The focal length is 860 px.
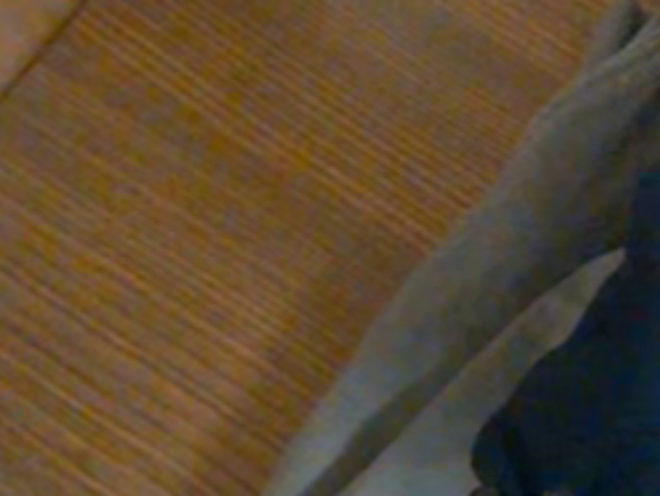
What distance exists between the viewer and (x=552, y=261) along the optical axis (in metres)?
0.224

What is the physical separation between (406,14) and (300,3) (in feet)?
0.117

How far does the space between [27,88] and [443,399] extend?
0.177m

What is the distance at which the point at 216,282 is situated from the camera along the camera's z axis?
0.894 ft

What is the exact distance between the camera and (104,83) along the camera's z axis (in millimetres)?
301

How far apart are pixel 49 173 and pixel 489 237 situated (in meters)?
0.145

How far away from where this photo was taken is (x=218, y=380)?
0.264 m

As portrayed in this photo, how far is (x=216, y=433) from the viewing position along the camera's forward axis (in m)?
0.260

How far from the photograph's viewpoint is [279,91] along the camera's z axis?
0.286 meters

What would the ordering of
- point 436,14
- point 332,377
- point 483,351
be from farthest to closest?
point 436,14 > point 332,377 > point 483,351

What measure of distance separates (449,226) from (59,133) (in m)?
0.129

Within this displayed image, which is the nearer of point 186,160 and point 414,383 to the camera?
point 414,383

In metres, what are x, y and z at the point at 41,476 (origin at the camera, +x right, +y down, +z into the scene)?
(-0.078, 0.064, 0.269)

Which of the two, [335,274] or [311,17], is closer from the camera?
[335,274]

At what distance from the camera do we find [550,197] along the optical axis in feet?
0.747

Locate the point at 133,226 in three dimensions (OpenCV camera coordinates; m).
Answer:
(-0.057, -0.007, 0.284)

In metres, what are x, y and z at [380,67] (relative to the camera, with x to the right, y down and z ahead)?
(0.017, -0.058, 0.280)

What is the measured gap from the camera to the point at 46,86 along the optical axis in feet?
1.002

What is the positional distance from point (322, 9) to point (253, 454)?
5.62 inches

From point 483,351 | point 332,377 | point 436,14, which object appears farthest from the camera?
point 436,14

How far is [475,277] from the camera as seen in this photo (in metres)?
0.227

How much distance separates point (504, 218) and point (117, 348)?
121 mm

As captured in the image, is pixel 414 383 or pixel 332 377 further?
pixel 332 377
